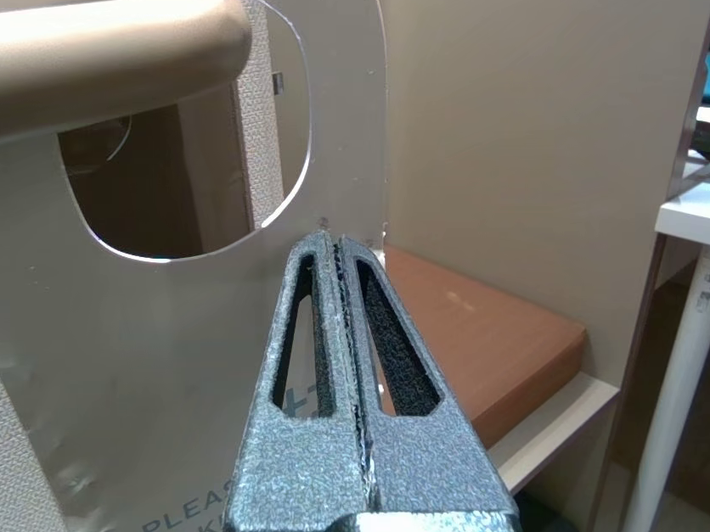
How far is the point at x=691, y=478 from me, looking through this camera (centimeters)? About 119.0 cm from the camera.
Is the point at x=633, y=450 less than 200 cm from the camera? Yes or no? yes
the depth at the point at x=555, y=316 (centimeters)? I'd say 87.6 cm.
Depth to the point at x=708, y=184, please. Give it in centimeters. Somewhere near 78.1 cm.
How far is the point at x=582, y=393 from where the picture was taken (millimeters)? 857 mm, roughly.
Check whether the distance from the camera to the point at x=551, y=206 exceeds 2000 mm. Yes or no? no
